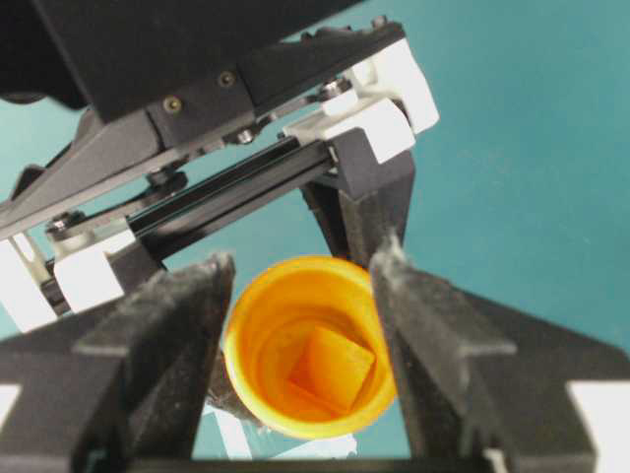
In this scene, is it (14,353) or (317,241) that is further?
(317,241)

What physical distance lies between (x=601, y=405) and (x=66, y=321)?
0.263 ft

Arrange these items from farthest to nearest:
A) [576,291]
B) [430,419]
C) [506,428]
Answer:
[576,291] → [430,419] → [506,428]

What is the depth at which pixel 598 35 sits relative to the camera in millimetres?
429

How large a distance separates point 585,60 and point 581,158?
0.07 metres

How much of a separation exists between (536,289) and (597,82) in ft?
0.49

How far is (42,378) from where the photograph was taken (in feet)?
0.27

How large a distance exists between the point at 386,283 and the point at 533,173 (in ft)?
0.95

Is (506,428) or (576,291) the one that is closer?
(506,428)

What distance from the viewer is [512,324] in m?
0.10

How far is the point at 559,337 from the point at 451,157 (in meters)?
0.33

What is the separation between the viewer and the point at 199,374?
0.13m

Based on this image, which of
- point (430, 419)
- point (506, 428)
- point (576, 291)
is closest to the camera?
point (506, 428)

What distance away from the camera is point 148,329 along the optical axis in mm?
102

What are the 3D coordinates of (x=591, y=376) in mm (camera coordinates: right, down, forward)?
(35, 16, 80)

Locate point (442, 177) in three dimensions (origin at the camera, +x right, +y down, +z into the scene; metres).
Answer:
(0.082, -0.043, 0.402)

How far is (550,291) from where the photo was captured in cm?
37.2

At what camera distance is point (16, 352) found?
3.54 inches

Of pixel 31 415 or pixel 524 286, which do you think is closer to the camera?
pixel 31 415

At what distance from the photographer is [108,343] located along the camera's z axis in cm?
9.5

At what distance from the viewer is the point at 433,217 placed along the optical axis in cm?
39.3

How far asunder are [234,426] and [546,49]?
315 mm

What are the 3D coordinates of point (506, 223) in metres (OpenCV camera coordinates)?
(0.119, -0.014, 0.388)
